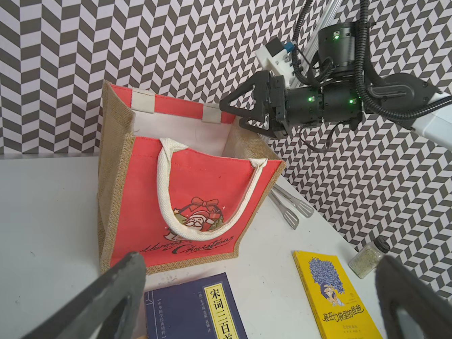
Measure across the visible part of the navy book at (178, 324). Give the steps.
Physical size ≈ 14.0 cm
Edges: (147, 332), (237, 310)
Size in the image = √((237 - 147)² + (332 - 310)²) = 93 px
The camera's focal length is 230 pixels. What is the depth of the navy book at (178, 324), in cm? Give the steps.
Distance from the camera = focal length · physical size / size in the image = 230 · 14.0 / 93 = 34.6 cm
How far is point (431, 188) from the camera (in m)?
0.635
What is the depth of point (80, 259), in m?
0.372
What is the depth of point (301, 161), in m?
0.883
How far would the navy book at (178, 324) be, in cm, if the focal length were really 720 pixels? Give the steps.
Distance from the camera = focal length · physical size / size in the image = 720 · 14.0 / 93 = 108.4 cm
